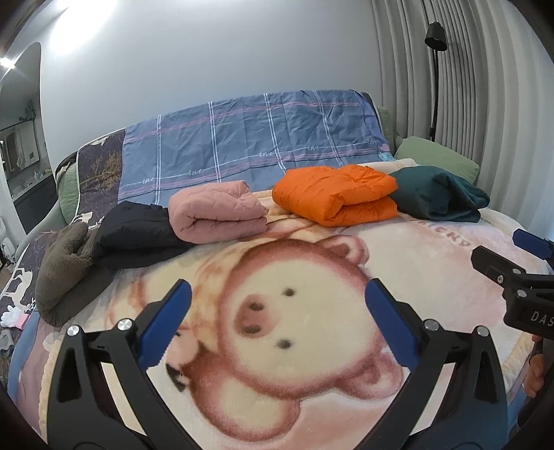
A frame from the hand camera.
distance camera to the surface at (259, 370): 210 millimetres
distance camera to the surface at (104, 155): 915 millimetres
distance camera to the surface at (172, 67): 951 millimetres
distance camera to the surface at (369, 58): 1151 millimetres
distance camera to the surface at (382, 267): 325 millimetres
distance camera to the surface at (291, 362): 217 millimetres
